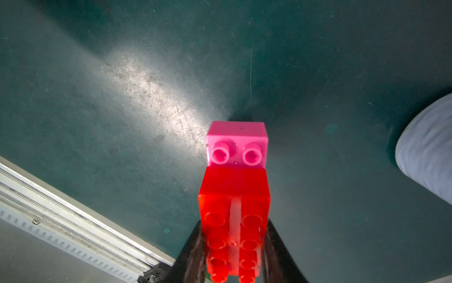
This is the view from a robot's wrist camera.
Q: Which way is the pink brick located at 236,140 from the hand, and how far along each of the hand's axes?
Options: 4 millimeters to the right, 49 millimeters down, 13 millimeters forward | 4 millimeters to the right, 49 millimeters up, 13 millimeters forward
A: 4 millimeters to the right, 49 millimeters up, 13 millimeters forward
